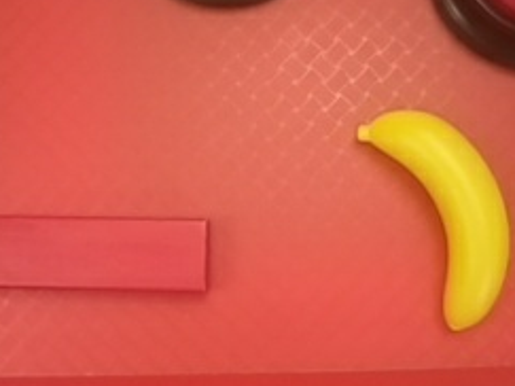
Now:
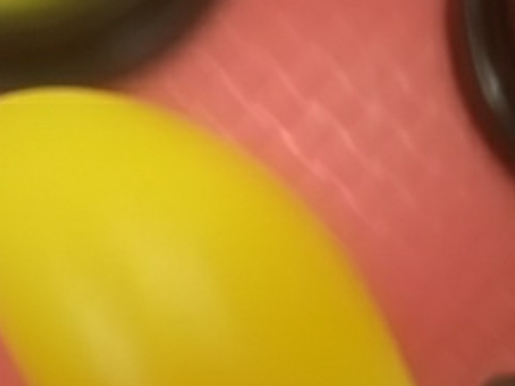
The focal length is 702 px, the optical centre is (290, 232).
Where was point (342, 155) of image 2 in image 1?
[377, 37]
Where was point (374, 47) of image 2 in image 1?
out of view
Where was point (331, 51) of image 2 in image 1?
out of view
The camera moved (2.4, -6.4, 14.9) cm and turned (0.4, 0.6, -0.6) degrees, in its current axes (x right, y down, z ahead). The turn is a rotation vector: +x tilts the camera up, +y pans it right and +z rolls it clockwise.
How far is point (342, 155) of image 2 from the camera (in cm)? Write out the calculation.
Same point in image 1: (377, 37)
Lens distortion: small
With the camera's turn undone = (377, 37) rotated by (-0.4, -0.6, 0.6) degrees = (371, 43)
Parallax in y = 43 - 155 = -112 px
Pixels from centre = 43 - 232 = -189 px
Depth = (focal length * move down - pixels from centre * move ahead) / parallax = (702 * (-6.4) - (-189) * 14.9) / (-112) = (-4492.8 - (-2816.1)) / (-112) = -1676.7 / (-112) = 15.0 cm
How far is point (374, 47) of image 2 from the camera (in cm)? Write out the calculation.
Same point in image 1: out of view, so can't triangulate
Depth by eye ~ 14.4 cm
